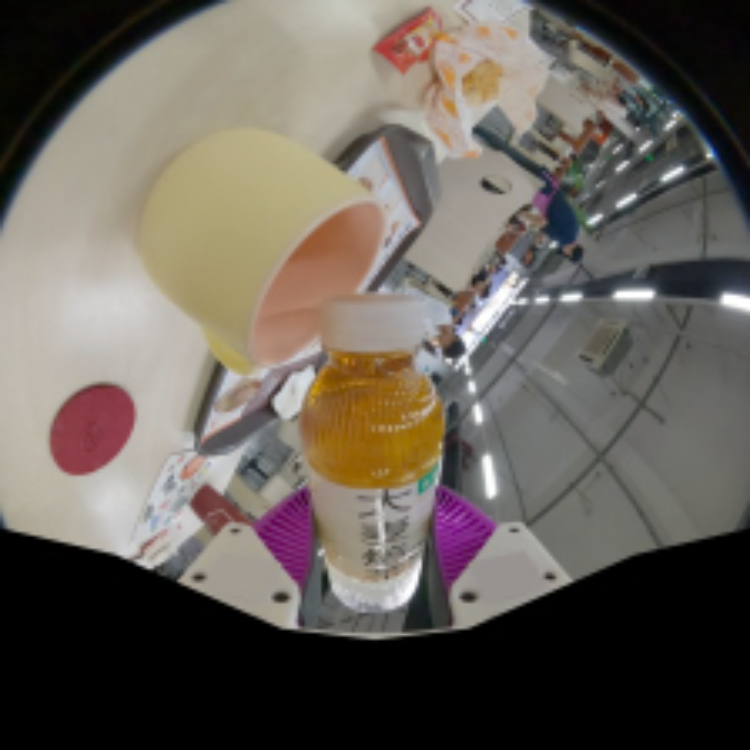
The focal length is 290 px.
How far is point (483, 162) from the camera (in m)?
0.49
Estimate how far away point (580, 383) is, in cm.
430.5
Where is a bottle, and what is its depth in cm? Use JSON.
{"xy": [369, 423], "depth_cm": 8.7}
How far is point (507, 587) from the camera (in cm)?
6.2
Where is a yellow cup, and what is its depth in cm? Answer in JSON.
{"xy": [249, 232], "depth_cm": 7.5}
